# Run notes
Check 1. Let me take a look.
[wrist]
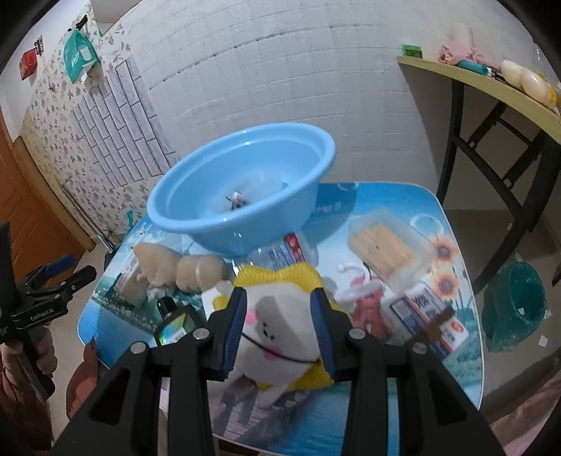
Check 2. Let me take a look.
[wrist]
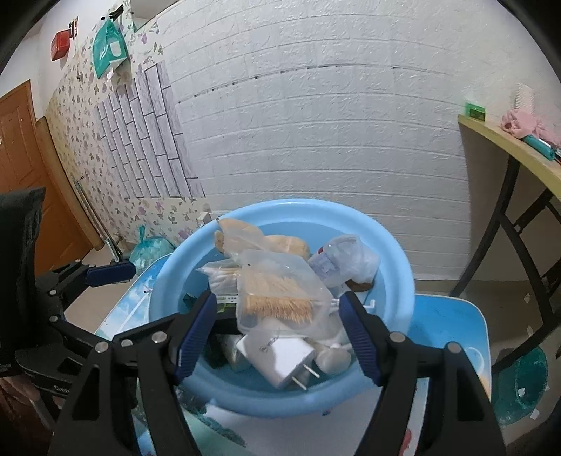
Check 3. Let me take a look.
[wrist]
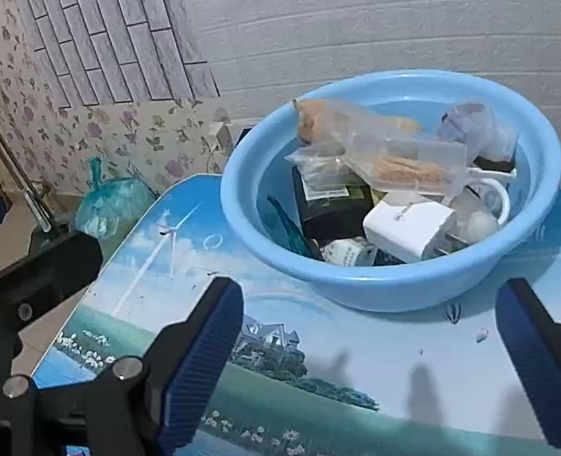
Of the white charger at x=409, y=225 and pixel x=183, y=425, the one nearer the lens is pixel x=183, y=425.
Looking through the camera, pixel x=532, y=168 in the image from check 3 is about 264 millimetres away.
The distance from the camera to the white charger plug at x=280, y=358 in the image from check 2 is 125 millimetres.
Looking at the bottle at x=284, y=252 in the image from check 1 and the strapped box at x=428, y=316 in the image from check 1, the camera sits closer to the strapped box.
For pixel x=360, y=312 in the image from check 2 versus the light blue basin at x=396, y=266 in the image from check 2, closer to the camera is pixel x=360, y=312 in the image from check 2.
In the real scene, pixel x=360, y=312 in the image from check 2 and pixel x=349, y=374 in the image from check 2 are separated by 61 millimetres, point to point.
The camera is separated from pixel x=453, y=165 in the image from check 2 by 449 millimetres.
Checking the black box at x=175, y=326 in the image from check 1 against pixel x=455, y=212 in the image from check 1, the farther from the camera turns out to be pixel x=455, y=212 in the image from check 1.
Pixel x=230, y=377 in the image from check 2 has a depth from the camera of 175 millimetres.
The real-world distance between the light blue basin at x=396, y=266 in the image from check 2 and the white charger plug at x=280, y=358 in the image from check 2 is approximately 127 millimetres.
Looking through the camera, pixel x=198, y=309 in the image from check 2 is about 94 millimetres away.
